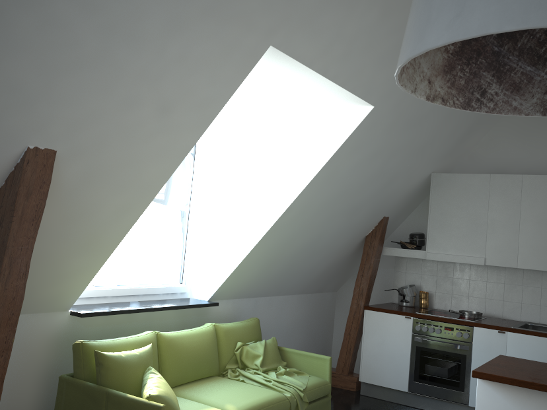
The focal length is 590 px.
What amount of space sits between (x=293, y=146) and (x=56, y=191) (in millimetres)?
2184

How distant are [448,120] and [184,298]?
290 centimetres

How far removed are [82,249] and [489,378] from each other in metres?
2.41

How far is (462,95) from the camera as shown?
5.28ft

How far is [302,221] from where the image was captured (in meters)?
5.05

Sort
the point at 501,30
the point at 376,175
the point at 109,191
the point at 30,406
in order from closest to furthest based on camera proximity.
the point at 501,30
the point at 109,191
the point at 30,406
the point at 376,175

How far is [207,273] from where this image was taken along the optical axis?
5071mm

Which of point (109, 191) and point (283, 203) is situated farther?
point (283, 203)

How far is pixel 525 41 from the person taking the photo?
160cm

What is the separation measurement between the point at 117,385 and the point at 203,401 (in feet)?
2.21

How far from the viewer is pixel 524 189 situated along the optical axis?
5631 mm

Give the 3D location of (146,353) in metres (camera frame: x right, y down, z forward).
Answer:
(-0.80, 0.94, 3.72)

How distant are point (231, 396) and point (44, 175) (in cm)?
206

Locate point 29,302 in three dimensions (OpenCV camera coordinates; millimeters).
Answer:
(-1458, 584, 3525)

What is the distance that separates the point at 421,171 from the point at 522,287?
1.57 meters

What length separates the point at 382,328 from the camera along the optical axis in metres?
5.98

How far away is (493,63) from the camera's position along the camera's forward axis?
1614 millimetres

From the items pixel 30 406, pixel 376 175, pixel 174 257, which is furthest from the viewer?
pixel 174 257

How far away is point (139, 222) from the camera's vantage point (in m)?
25.9

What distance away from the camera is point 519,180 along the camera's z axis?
223 inches

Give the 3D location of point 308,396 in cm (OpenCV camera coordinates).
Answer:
(27, 146, 448)

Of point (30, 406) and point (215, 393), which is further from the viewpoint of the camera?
point (215, 393)

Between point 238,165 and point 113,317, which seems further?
point 238,165
